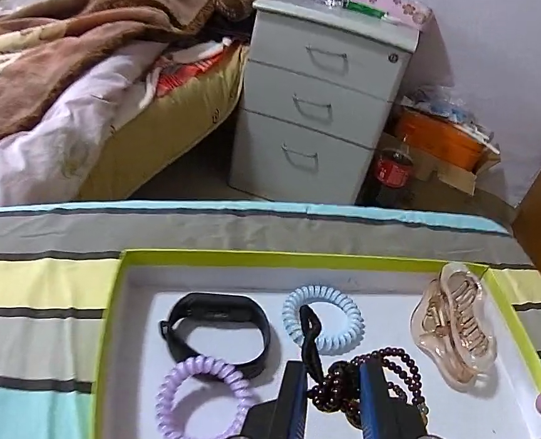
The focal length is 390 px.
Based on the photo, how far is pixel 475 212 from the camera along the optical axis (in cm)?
135.7

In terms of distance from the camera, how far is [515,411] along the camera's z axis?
0.675ft

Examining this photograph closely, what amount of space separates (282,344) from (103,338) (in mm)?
108

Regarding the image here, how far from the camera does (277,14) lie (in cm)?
83.6

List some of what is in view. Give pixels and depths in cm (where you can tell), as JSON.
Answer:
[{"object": "purple coil tie", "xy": [203, 406]}, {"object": "blue coil tie", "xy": [323, 318]}, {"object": "green-rimmed tray", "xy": [106, 343], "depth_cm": 18.5}, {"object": "dark beaded bracelet", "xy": [342, 386]}, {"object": "black band", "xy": [218, 331]}]

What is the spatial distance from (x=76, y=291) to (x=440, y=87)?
1.219 meters

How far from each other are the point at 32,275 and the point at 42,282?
0.040ft

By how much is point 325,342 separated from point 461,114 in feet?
3.772

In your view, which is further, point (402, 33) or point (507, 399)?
point (402, 33)

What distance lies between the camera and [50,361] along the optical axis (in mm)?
194

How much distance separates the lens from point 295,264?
0.832ft

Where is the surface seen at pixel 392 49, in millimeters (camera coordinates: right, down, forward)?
(261, -398, 793)

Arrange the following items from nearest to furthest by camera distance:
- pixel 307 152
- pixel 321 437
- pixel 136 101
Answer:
pixel 321 437 → pixel 136 101 → pixel 307 152

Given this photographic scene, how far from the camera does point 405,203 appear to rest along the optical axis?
4.035 ft

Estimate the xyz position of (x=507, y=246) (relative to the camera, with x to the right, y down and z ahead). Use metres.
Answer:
(0.253, 0.023, 0.357)

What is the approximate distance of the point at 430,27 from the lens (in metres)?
1.102

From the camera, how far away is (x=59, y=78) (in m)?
0.586

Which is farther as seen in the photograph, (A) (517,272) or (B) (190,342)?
(A) (517,272)
